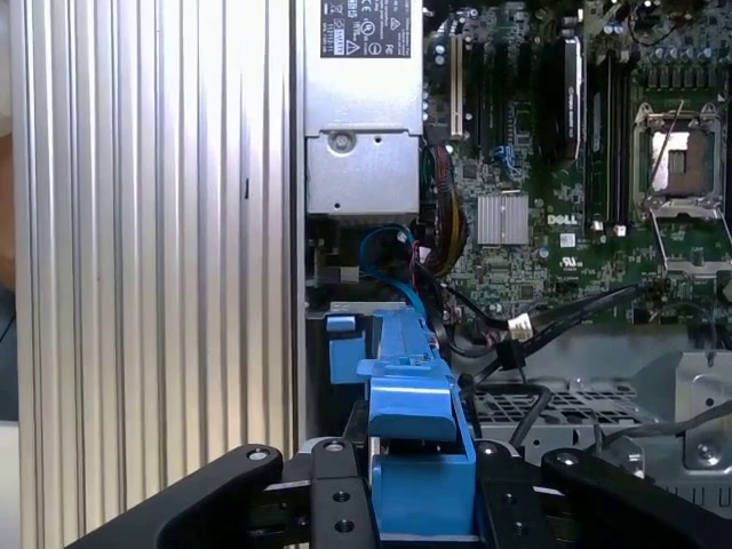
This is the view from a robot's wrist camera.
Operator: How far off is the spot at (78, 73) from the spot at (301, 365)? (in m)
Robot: 0.369
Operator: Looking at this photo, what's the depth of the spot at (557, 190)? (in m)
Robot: 0.392
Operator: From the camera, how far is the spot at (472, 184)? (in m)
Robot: 0.392
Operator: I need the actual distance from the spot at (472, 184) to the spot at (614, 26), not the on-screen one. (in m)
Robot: 0.176
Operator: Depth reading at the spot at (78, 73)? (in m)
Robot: 0.414
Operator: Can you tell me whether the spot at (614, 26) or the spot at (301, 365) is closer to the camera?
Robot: spot at (301, 365)
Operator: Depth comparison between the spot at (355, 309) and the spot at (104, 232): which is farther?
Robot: spot at (104, 232)
